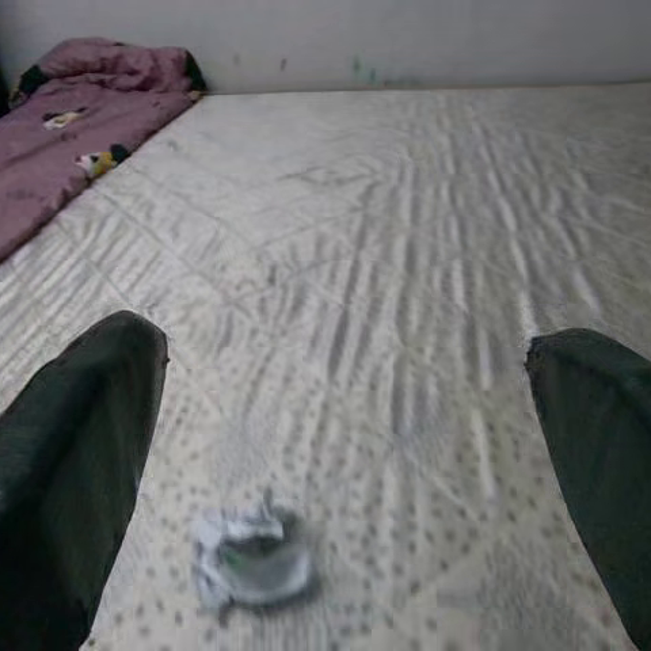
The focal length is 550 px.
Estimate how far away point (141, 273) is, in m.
0.726
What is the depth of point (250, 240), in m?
0.772
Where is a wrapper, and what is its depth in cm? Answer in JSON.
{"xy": [254, 562], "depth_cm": 35.1}
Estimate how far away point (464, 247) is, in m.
0.713
